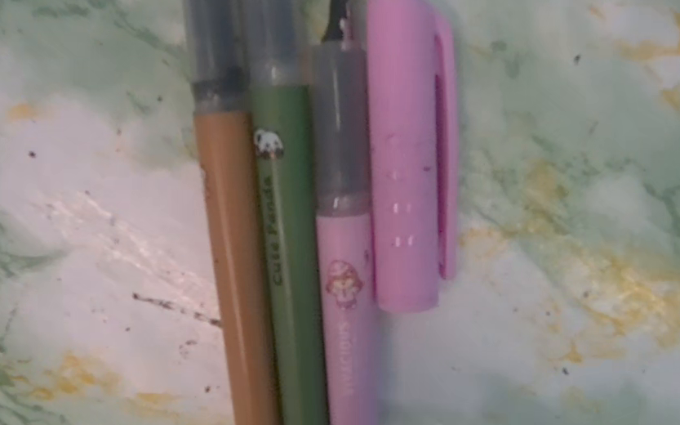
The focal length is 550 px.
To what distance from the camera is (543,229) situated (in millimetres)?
116

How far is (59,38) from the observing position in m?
0.121

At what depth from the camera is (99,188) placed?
0.408 ft

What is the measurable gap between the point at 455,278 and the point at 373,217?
24mm

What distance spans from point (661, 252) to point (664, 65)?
0.035 meters

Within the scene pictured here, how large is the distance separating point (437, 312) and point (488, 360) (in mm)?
15

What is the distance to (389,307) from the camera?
0.367 ft

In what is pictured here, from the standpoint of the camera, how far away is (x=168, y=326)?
0.416 feet

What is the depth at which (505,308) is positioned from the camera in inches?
4.67

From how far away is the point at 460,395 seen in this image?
122 millimetres

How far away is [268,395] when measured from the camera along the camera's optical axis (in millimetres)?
118

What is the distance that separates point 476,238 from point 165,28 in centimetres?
7.8

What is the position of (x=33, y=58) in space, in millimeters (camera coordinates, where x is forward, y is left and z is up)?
(123, 66, 31)

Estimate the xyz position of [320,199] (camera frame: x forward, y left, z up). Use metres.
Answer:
(0.112, 0.003, 0.002)

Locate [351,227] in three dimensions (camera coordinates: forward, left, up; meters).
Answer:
(0.111, -0.003, -0.003)

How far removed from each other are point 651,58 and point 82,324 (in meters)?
0.134

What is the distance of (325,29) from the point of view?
0.110 m
